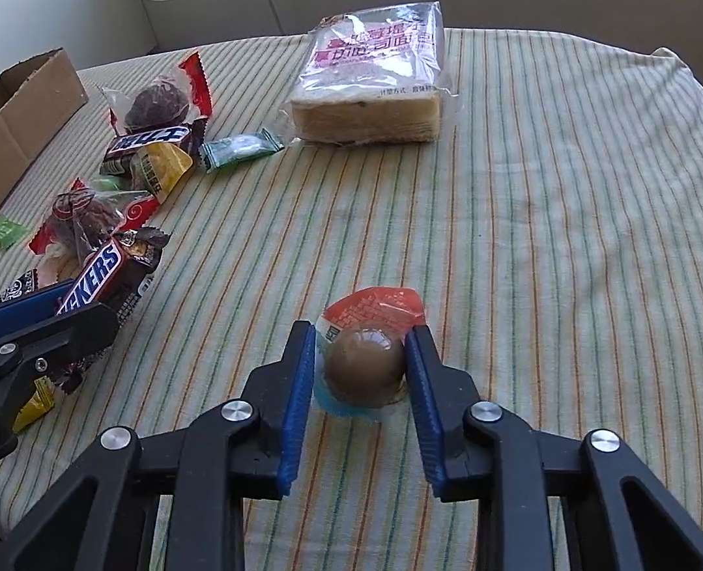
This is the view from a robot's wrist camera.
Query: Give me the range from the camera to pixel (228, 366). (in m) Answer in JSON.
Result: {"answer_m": 0.151}
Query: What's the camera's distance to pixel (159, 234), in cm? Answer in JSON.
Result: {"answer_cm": 15.8}
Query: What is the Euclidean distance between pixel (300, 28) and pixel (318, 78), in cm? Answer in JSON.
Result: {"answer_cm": 52.1}
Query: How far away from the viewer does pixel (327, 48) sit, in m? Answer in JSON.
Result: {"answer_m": 0.216}
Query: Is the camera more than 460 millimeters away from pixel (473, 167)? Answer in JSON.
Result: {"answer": false}
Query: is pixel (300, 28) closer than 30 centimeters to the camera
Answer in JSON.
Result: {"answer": false}
